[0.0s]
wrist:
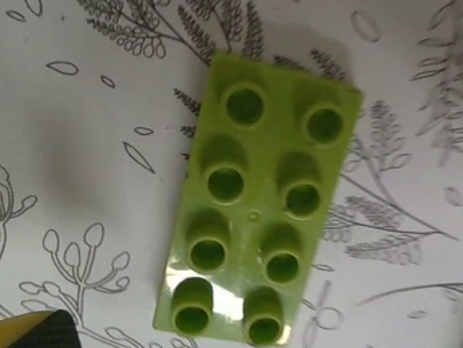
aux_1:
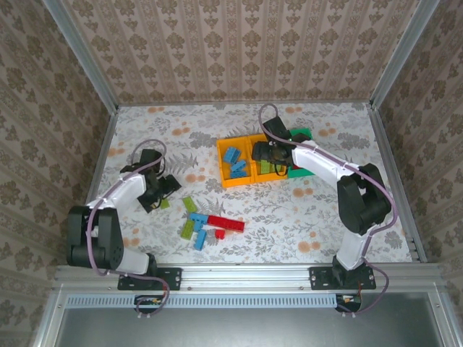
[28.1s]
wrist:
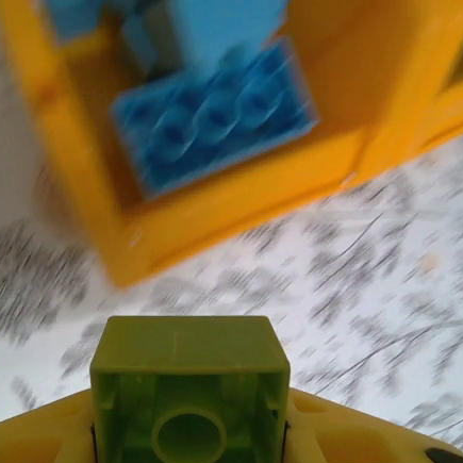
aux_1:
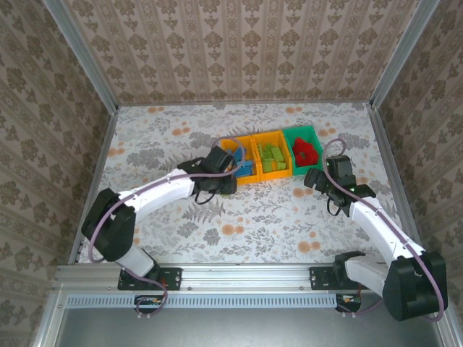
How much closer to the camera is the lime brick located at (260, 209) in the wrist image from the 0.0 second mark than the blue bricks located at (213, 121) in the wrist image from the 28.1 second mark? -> 1 inch
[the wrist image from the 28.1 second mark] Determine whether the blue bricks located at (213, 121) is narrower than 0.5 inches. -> nope
